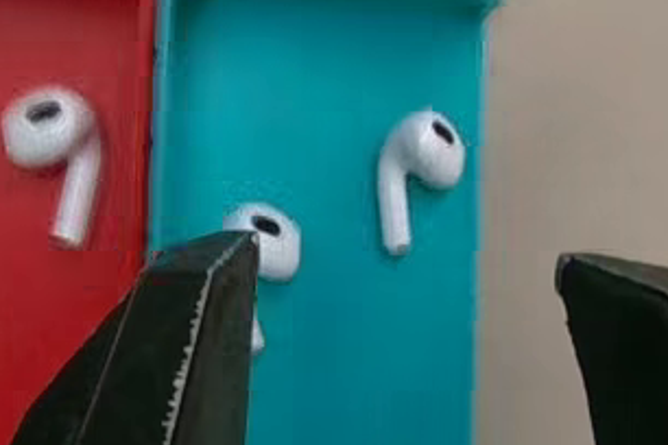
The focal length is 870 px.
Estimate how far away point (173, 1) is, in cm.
17.3
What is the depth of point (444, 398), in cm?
18.9
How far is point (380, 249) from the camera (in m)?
0.187
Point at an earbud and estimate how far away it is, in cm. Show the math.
Position in the image: (49, 123)
Endpoints: (41, 88), (73, 248)
Apparent size = sqrt((73 - 41)**2 + (248 - 88)**2) = 163 px
True size ~ 3.1 cm
Depth = focal length * true size / apparent size = 870 * 3.1 / 163 = 16.5 cm
